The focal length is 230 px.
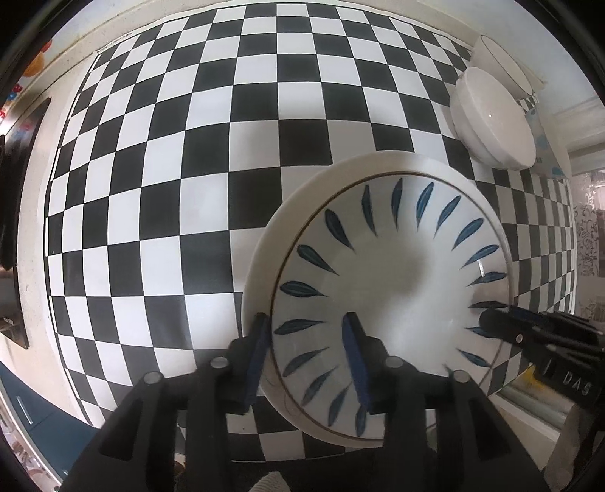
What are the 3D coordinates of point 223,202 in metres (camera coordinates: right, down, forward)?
(-0.057, -0.038, 0.154)

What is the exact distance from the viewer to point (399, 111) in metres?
0.169

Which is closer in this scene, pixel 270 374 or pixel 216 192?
pixel 270 374

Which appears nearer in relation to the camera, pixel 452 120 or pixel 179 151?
pixel 179 151

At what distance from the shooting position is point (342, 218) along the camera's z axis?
128 millimetres

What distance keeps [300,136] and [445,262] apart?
5.59 inches

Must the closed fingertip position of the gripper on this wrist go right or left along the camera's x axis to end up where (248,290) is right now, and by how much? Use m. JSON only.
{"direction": "left", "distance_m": 0.028}

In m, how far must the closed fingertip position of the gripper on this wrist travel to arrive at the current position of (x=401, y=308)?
0.069

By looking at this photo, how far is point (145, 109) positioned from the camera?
0.475ft

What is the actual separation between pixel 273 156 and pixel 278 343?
0.126 m

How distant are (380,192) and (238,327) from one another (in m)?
0.131

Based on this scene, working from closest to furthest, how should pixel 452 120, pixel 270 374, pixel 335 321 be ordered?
1. pixel 270 374
2. pixel 335 321
3. pixel 452 120

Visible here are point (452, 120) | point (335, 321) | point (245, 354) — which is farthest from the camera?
point (452, 120)

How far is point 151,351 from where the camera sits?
0.484 ft

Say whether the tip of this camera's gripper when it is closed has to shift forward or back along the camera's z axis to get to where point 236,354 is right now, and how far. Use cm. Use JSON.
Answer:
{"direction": "back", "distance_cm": 4.8}

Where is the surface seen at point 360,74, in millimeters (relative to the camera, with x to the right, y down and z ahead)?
(53, -172, 165)

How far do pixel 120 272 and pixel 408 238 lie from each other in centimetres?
22.1

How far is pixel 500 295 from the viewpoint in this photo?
0.130 metres

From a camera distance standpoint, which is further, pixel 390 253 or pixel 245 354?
pixel 390 253

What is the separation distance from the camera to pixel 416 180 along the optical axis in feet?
0.411

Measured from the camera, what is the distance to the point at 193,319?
152 mm

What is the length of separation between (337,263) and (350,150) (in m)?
0.092

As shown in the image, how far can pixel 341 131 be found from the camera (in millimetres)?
163

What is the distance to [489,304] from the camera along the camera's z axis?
0.446 feet

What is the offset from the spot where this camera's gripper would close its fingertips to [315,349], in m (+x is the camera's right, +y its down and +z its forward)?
(0.007, 0.022, 0.002)

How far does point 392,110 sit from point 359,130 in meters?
0.045

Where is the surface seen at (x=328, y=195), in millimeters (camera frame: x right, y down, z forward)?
(13, -32, 118)
